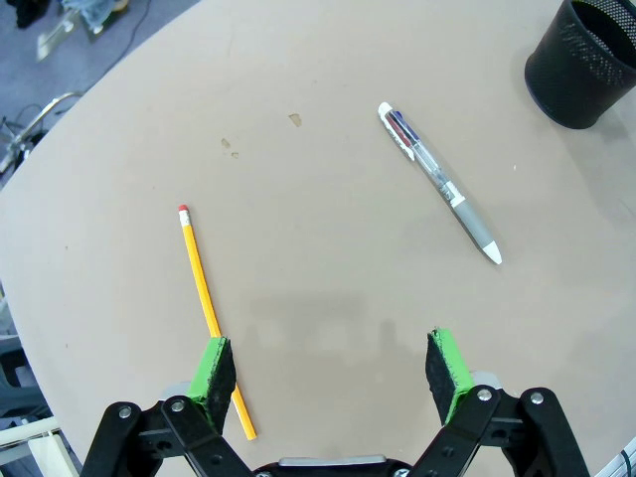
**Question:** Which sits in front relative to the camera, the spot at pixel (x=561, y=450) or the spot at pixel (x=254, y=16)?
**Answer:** the spot at pixel (x=561, y=450)

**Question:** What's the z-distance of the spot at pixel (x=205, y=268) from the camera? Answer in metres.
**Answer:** roughly 0.265 metres

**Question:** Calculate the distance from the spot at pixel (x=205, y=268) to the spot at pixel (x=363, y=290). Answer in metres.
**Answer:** roughly 0.119 metres

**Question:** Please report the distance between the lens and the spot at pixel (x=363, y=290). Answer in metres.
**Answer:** roughly 0.246 metres

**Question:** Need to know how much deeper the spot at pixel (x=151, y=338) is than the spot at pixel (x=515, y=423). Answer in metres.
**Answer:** roughly 0.180 metres

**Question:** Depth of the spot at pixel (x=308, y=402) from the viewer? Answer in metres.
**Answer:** roughly 0.242 metres

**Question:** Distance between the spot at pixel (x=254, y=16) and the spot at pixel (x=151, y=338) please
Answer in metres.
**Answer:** roughly 0.300 metres

